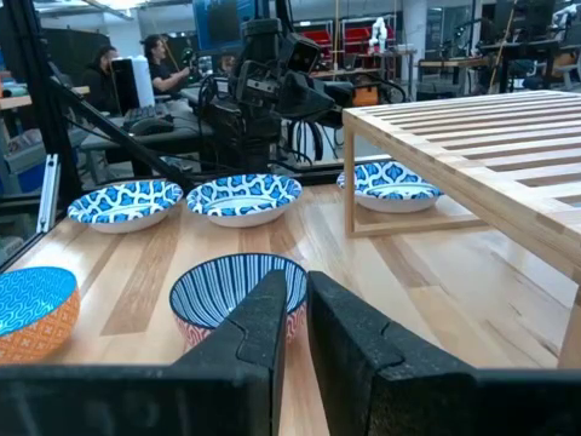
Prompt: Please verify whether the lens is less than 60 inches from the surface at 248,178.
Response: yes

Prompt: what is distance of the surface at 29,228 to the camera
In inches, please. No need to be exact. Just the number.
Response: 27

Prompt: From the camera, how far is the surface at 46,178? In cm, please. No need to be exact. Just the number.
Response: 65

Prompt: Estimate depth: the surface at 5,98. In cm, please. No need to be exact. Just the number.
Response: 192

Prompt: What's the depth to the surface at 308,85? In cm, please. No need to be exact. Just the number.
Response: 57

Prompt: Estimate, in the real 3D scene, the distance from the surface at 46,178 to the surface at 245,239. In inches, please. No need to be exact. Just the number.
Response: 15

